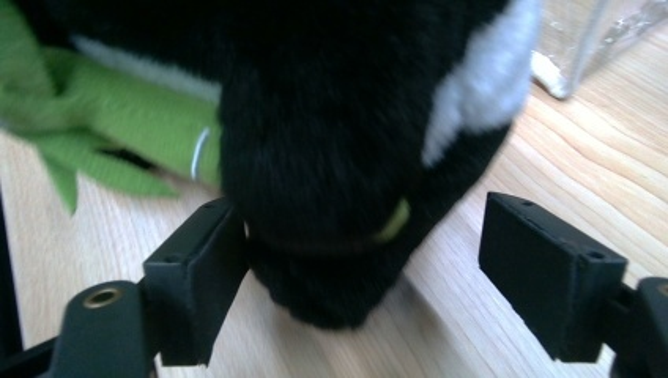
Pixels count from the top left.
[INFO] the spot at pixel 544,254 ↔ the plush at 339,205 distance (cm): 4.8
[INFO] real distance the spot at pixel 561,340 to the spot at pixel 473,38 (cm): 6.1
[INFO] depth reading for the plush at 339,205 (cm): 5.0
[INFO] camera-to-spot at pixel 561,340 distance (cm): 6.6
